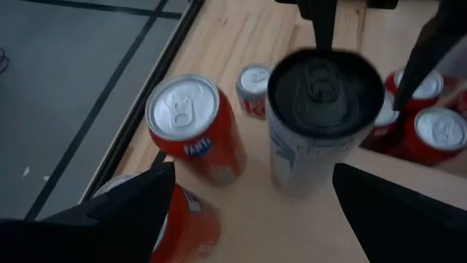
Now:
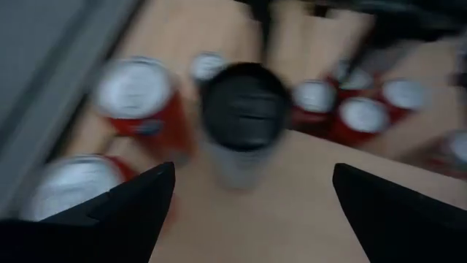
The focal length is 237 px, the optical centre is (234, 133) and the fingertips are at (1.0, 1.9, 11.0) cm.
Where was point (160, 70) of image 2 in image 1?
[209, 86]
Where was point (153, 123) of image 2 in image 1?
[202, 142]
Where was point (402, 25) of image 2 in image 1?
out of view
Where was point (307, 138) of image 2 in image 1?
[370, 154]
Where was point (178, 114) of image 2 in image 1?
[227, 131]
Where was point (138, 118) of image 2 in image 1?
[187, 139]
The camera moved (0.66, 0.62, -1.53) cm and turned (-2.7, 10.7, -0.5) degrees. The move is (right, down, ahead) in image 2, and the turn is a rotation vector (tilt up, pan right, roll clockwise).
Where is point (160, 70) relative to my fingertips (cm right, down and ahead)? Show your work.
In image 1: (209, 86)
Lens distortion: small
Without the rotation = (209, 86) rotated by (2.7, -10.7, 0.5) degrees = (163, 72)
Parallax in x = 163 - 160 = 3 px, too small to triangulate
Depth: about 17.6 cm
Right of the camera = (x - centre x) * depth / focal length = (160 - 234) * 17.6 / 237 = -5.5 cm
Down from the camera = (y - centre y) * depth / focal length = (70 - 133) * 17.6 / 237 = -4.7 cm
Offset = (right, down, depth) - fingertips = (-5.5, -4.7, 17.6) - (1.0, 1.9, 11.0) = (-6.5, -6.6, 6.6) cm
Is that point where the fingertips would close? no
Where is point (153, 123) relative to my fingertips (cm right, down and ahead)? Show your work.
In image 1: (202, 142)
Lens distortion: small
Without the rotation = (202, 142) rotated by (2.7, -10.7, 0.5) degrees = (155, 130)
Parallax in y = 130 - 123 = 7 px, too small to triangulate
Depth: about 17.2 cm
Right of the camera = (x - centre x) * depth / focal length = (153 - 234) * 17.2 / 237 = -5.9 cm
Down from the camera = (y - centre y) * depth / focal length = (123 - 133) * 17.2 / 237 = -0.7 cm
Offset = (right, down, depth) - fingertips = (-5.9, -0.7, 17.2) - (1.0, 1.9, 11.0) = (-6.9, -2.6, 6.2) cm
Is that point where the fingertips would close? no
